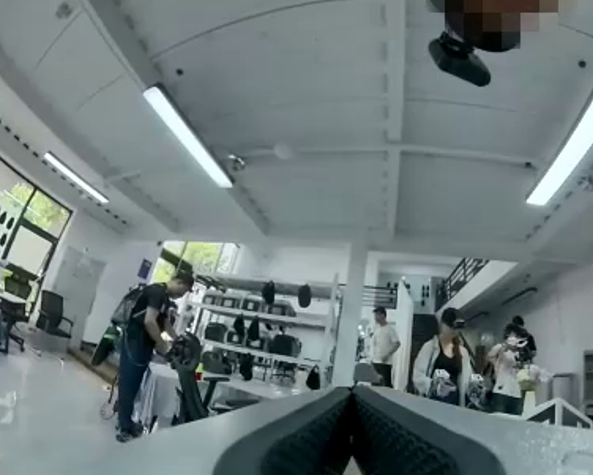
> Has the spot at pixel [344, 344] got more than 3.8 feet of space between it and the camera? (yes/no)
Yes.
> Has the spot at pixel [242, 347] got more than 10 feet of space between it and the camera? (yes/no)
No.
> Has the spot at pixel [232, 65] got more than 9.7 feet of space between it and the camera? (yes/no)
No.
> Has the spot at pixel [227, 262] got more than 16 feet of space between it and the camera? (yes/no)
Yes.
> Has the spot at pixel [294, 48] got more than 3 feet of space between it and the camera? (yes/no)
Yes.
